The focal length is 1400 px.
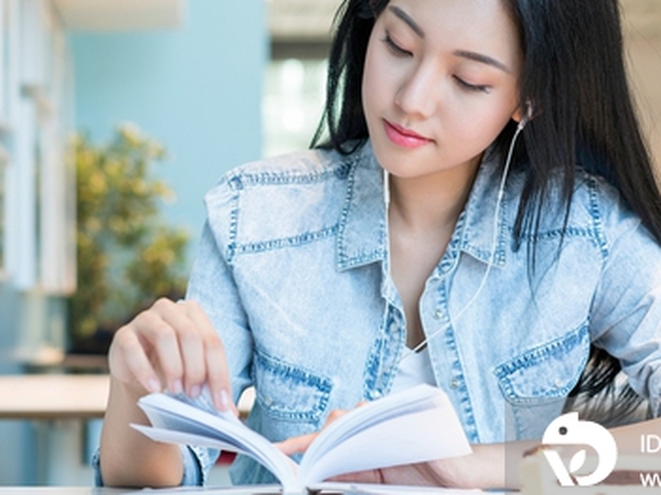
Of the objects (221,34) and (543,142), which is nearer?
(543,142)

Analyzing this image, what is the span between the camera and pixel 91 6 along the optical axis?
600cm

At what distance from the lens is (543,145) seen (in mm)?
1734

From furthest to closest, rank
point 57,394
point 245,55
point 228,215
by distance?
point 245,55 > point 57,394 > point 228,215

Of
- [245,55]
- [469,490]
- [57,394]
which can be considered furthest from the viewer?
[245,55]

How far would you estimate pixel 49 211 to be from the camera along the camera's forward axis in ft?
18.1

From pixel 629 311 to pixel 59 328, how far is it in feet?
16.7

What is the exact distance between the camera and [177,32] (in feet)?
22.4

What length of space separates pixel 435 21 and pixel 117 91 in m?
5.59

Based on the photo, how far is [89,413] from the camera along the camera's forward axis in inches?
104

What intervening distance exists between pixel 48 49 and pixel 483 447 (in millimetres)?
4384

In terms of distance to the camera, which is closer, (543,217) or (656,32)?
(543,217)

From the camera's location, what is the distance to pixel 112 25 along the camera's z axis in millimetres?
6441

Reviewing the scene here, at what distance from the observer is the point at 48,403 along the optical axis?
287 cm

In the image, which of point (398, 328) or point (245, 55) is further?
point (245, 55)

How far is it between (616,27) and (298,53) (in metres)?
14.2

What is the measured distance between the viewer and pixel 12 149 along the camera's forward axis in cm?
442

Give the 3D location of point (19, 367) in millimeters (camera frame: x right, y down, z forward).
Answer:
(-1067, 416, 4757)

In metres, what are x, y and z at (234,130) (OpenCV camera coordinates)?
(-0.46, -0.56, 6.70)

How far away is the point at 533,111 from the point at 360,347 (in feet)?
1.16

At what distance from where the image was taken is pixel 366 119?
5.91 ft

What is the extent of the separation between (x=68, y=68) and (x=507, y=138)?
5.28 meters

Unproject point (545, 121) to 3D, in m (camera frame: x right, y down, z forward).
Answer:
(0.26, -0.15, 1.72)
